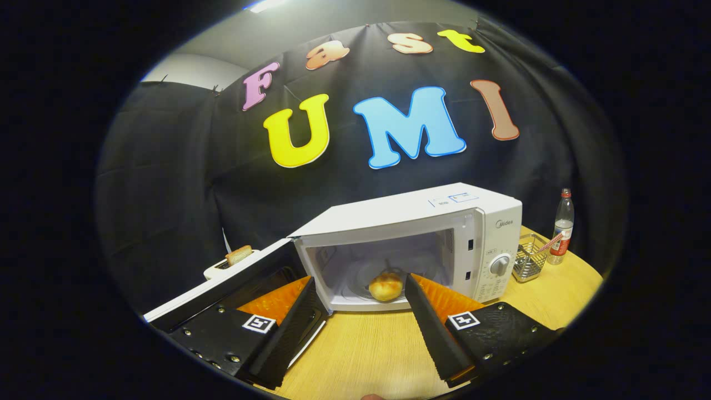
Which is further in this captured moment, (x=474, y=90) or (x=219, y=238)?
(x=219, y=238)

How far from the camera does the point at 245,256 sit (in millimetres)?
445

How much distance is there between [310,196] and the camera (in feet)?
2.17

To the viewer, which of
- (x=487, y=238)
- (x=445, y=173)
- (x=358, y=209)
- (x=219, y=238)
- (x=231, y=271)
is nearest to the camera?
(x=231, y=271)

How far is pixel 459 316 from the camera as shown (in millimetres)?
67

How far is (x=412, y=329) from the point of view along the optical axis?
0.797 ft

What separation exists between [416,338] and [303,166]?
678 millimetres

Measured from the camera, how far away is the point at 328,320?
31.1 centimetres

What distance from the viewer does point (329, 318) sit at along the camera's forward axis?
0.32 m

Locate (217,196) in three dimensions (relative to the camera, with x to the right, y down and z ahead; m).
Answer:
(-0.763, -0.062, 0.748)

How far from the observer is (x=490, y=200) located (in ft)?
0.75

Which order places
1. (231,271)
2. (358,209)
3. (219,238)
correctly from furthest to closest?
(219,238) → (358,209) → (231,271)

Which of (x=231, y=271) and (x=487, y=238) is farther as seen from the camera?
(x=487, y=238)

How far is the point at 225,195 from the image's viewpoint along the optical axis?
2.423ft

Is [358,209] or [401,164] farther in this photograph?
[401,164]

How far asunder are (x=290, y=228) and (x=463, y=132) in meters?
0.77

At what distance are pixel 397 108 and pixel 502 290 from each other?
25.60 inches

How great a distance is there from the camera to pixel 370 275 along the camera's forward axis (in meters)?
0.41

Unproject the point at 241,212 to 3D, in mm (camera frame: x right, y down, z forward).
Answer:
(-572, 29, 740)

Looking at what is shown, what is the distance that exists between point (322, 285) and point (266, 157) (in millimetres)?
638

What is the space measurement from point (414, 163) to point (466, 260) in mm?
404

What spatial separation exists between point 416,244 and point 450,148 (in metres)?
0.36

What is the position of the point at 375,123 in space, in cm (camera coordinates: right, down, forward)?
(5.1, -32.2, 55.2)
